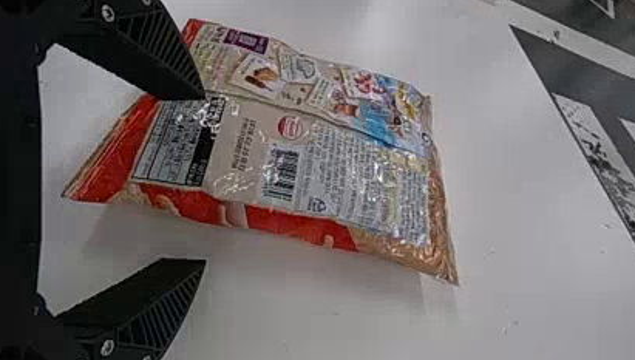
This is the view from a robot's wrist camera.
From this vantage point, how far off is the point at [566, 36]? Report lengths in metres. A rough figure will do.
3.2

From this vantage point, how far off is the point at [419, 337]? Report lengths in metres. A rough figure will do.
0.2

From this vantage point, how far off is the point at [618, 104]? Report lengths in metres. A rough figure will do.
2.8

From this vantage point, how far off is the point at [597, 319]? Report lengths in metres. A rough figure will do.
0.3

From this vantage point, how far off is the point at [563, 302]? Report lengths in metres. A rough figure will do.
0.3

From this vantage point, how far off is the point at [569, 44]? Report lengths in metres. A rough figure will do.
3.2

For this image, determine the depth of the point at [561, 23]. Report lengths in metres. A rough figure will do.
3.4

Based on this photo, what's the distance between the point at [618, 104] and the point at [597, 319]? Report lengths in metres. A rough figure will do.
3.5

